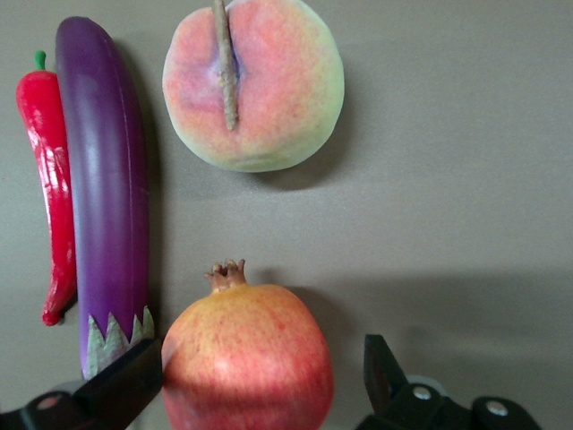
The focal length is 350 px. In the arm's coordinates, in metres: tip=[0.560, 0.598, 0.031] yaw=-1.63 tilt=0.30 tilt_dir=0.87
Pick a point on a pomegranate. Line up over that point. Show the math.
Pomegranate: at (249, 357)
Spot straight below the gripper: (265, 342)
Gap right in the image ≈ 0.004 m
Gap up in the image ≈ 0.003 m
Image right, in the arm's axes = (cos(yaw), sin(yaw)) = (cos(-1.63), sin(-1.63)) = (-0.059, -0.998)
Image up, in the arm's axes = (-sin(yaw), cos(yaw)) = (0.998, -0.059)
Move = gap right · image right + gap up · image up = 0.004 · (-0.059, -0.998) + 0.003 · (0.998, -0.059) = (0.003, -0.004) m
Target = tip + move = (0.560, 0.598) + (0.003, -0.004) = (0.563, 0.594) m
Distance to move = √(0.003² + (-0.004)²) = 0.005 m
Already lined up (within 0.02 m)? 0.005 < 0.02, so yes
